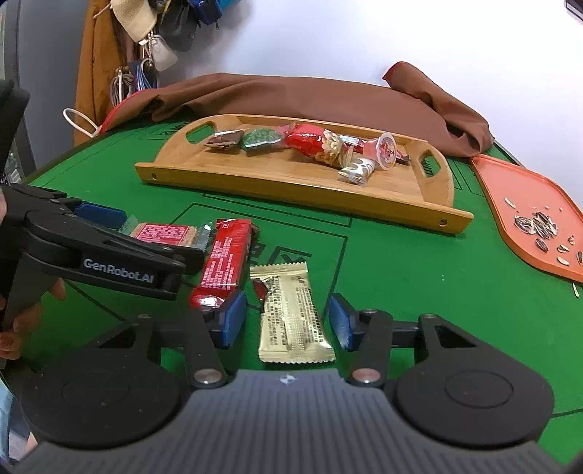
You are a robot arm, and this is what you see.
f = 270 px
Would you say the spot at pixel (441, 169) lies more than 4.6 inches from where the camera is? Yes.
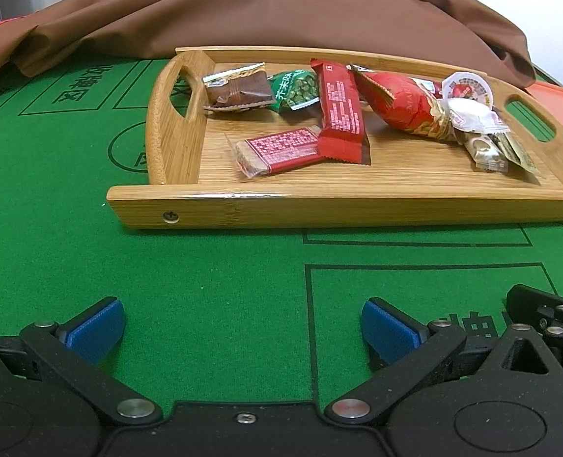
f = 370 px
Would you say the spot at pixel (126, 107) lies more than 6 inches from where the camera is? Yes.
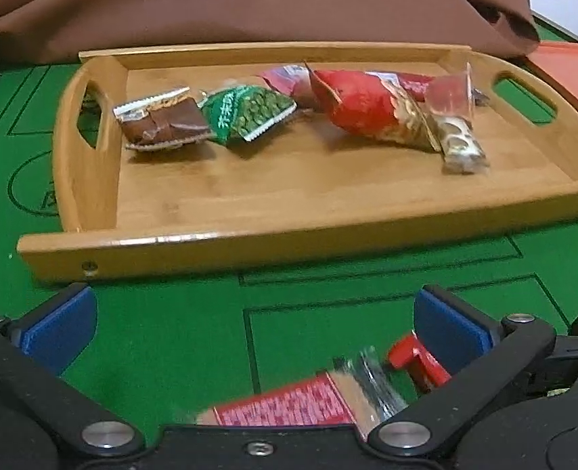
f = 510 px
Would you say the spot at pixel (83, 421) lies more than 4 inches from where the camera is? No.
